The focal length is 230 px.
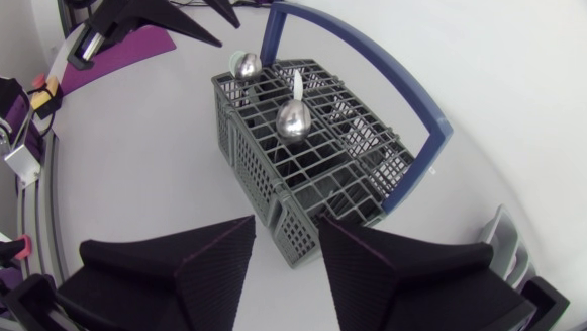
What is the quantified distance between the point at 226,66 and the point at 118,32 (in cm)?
37.3

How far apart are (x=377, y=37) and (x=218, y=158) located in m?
0.640

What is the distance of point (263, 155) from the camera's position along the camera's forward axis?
0.194m

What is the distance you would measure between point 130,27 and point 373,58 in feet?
0.567

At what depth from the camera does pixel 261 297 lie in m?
0.226

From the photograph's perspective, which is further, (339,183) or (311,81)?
(311,81)

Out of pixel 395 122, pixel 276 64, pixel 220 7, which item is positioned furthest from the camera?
pixel 395 122

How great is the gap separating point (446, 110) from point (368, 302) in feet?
2.227

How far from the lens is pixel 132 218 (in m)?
0.240

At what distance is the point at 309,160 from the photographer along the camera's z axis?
0.196 metres

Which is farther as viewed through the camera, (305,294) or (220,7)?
(305,294)

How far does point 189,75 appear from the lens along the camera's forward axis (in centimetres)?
42.0

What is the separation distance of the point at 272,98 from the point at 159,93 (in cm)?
28.7

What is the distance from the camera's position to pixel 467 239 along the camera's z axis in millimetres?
319

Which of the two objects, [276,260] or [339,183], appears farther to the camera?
[276,260]

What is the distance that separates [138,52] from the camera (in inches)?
17.56

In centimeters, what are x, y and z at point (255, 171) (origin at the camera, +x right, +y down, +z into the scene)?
(-3.7, 0.6, 22.2)

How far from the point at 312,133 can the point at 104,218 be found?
29.1cm

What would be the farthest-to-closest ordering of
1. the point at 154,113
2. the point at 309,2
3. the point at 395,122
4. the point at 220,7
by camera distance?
the point at 309,2, the point at 395,122, the point at 154,113, the point at 220,7

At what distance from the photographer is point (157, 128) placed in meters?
0.327

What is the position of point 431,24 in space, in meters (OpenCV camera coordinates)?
(0.391, -0.391, 0.469)

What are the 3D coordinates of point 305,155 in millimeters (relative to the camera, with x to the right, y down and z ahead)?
(10, -9, 195)

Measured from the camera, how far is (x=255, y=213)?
0.933 feet
